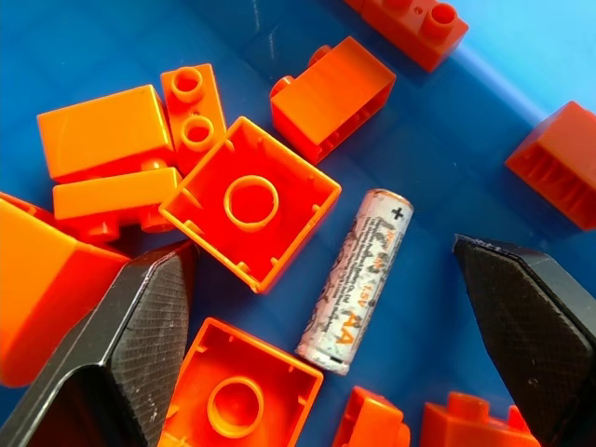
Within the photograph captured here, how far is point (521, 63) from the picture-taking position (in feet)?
0.418

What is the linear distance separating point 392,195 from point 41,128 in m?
0.096

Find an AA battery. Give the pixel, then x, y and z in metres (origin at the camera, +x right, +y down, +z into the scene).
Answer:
(356,279), at (0.016, 0.015, 0.096)

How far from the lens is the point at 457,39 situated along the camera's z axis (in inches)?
4.56

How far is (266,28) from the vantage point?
12.7 centimetres

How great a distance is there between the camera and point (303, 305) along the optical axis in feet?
0.343

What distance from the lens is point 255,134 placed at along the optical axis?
0.091 m

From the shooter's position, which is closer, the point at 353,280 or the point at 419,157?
the point at 353,280

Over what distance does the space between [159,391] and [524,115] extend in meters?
0.134

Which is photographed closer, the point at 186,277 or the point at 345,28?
the point at 186,277

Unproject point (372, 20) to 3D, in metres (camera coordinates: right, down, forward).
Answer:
(0.027, -0.070, 0.125)

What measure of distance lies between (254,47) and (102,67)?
0.051 metres

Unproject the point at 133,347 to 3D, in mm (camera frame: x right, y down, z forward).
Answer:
(-27, 21, 61)

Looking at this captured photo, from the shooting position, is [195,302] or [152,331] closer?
[152,331]

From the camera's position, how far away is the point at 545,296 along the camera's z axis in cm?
6.6

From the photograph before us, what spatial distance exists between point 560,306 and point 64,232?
110 millimetres

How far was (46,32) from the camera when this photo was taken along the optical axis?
123 millimetres

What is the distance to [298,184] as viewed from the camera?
95 mm
